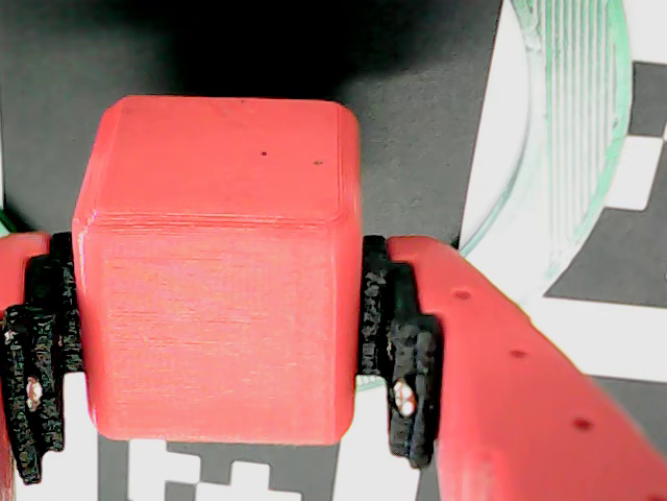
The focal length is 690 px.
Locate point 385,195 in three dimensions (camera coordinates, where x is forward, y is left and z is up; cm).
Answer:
(7.2, -0.3, 0.5)

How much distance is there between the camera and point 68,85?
0.067 metres

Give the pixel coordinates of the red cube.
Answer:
[219,272]

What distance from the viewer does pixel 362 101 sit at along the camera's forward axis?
68mm

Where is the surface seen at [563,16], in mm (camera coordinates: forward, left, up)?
(64, -20, 22)

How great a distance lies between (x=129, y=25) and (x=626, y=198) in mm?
54

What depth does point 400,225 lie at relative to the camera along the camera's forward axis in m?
0.074

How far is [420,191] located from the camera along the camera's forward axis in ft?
0.237

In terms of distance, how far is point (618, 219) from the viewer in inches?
2.90

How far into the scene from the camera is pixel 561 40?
0.212 feet

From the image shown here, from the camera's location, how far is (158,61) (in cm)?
6.6

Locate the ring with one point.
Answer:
(569, 125)

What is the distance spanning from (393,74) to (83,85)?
31 mm

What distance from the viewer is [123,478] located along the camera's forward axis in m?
0.092

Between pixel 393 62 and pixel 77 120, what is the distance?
3.3 centimetres
